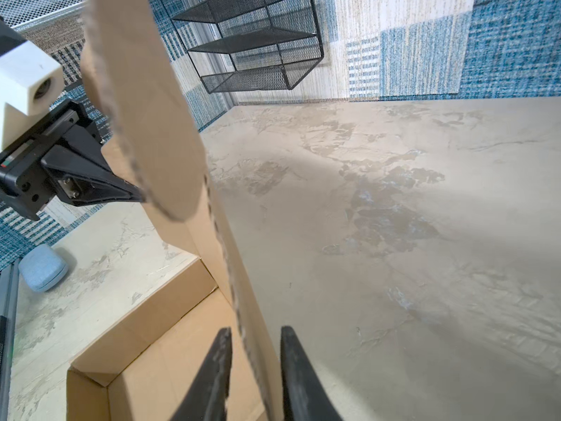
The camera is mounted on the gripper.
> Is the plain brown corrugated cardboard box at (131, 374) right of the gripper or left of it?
left
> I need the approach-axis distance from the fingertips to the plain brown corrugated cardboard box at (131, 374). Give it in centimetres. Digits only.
8.9
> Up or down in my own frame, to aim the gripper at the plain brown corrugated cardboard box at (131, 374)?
down
